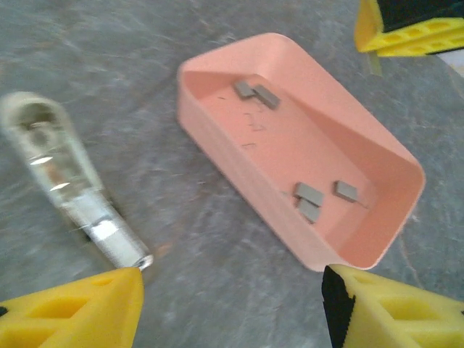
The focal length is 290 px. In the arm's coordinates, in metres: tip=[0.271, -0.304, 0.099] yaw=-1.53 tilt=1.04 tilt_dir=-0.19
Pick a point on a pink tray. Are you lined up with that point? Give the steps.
Pink tray: at (239, 167)
Going straight down, the gripper lands at: (179, 309)
Offset right in the image ≈ 0.026 m
Offset up in the image ≈ 0.084 m
Image right, in the arm's axes = (cos(yaw), sin(yaw)) = (cos(-1.53), sin(-1.53)) = (0.041, -0.999)
Image up, in the arm's axes = (-sin(yaw), cos(yaw)) = (0.999, 0.041)
Move = offset right · image right + offset up · image up = 0.026 · (0.041, -0.999) + 0.084 · (0.999, 0.041) = (0.085, -0.023) m
New position = tip + move = (0.271, -0.304) + (0.085, -0.023) = (0.356, -0.327) m
Distance to move = √(0.085² + (-0.023)²) = 0.088 m
Lined up (within 0.02 m)? 0.088 ≥ 0.02, so no
